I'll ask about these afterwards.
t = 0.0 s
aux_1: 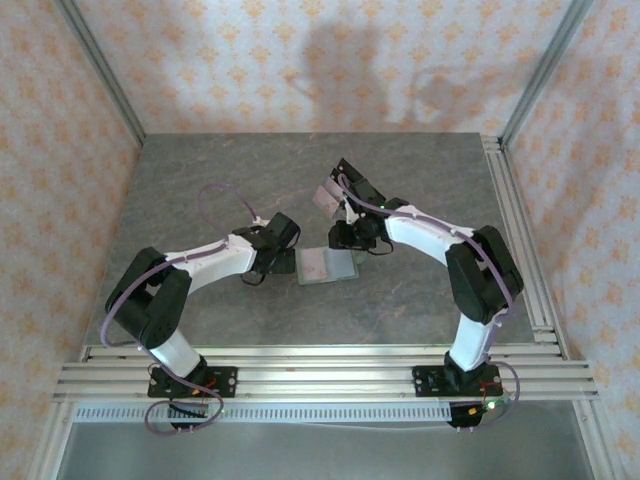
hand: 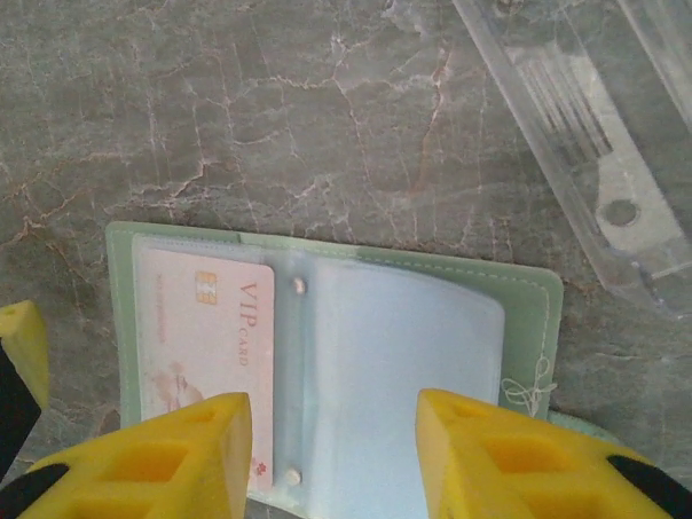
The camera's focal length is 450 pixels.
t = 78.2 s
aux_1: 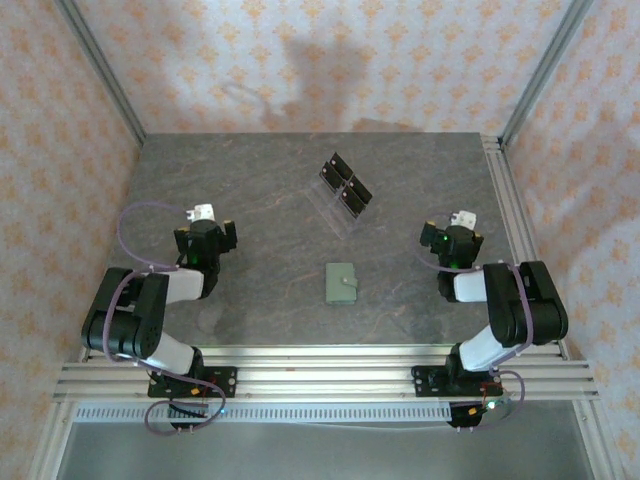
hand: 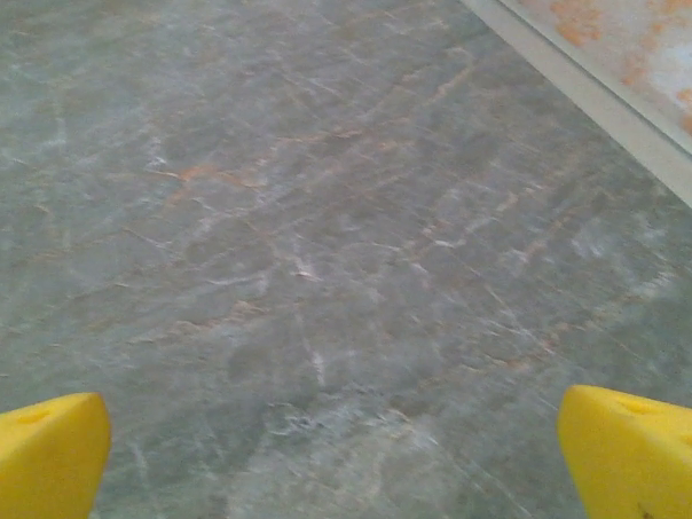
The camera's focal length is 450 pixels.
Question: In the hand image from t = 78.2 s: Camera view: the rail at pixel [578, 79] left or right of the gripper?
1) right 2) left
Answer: 1

